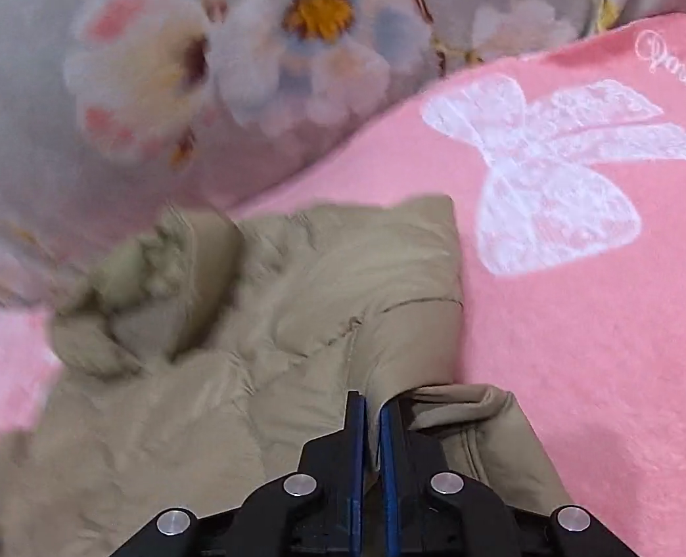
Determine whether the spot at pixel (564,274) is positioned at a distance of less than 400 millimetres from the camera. yes
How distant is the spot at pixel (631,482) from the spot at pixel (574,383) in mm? 54 millimetres
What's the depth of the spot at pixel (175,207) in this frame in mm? 455 millimetres
